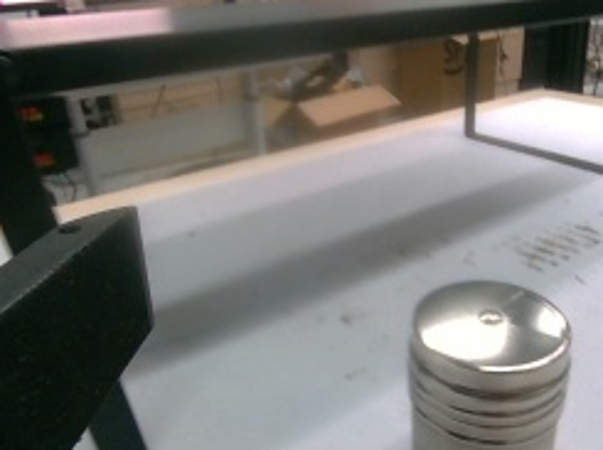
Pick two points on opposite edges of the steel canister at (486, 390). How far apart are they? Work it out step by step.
True size ~ 3.9 cm
Edges: (409, 390), (567, 390)
Size in pixels = 567 - 409 = 158 px
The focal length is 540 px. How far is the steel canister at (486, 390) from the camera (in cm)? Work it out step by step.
Distance = focal length * true size / size in pixels = 540 * 3.9 / 158 = 13.3 cm
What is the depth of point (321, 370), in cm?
24.1
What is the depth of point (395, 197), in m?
0.41
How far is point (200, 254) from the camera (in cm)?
34.7
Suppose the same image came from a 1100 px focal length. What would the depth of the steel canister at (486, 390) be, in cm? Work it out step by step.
Distance = focal length * true size / size in pixels = 1100 * 3.9 / 158 = 27.2 cm
